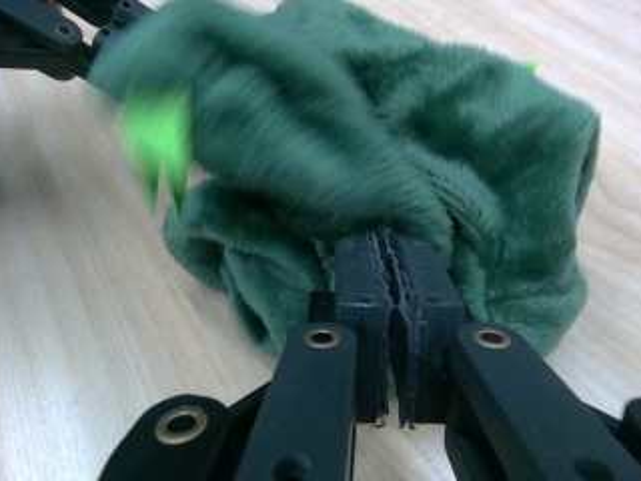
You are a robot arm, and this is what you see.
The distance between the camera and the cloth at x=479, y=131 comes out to 13 cm.
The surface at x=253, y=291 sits 12 cm from the camera.
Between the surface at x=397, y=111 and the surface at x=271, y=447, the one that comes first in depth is the surface at x=271, y=447.
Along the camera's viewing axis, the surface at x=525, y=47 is 23 cm out.
